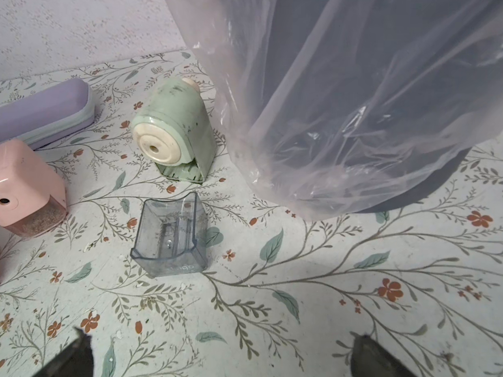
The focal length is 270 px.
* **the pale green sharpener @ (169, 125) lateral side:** left
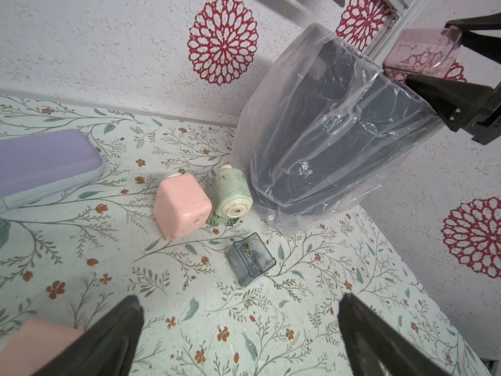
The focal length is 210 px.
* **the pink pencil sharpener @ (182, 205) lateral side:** left
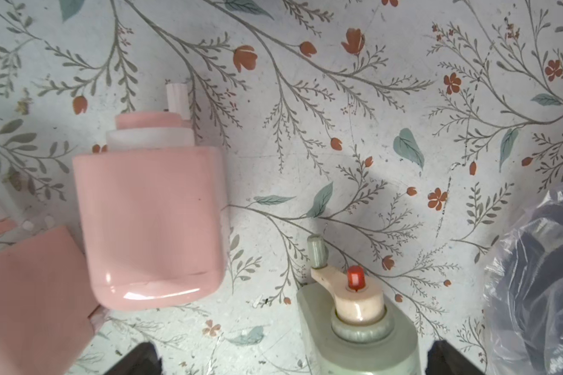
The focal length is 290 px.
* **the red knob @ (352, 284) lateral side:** right
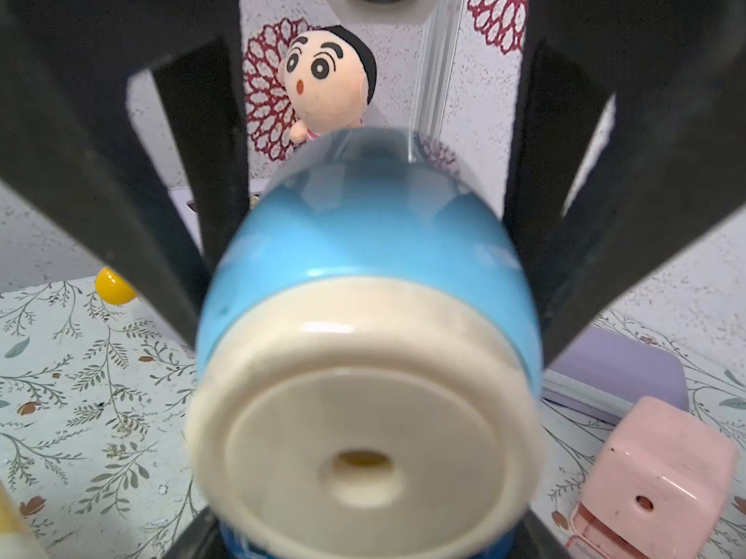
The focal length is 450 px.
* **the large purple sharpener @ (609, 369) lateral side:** right
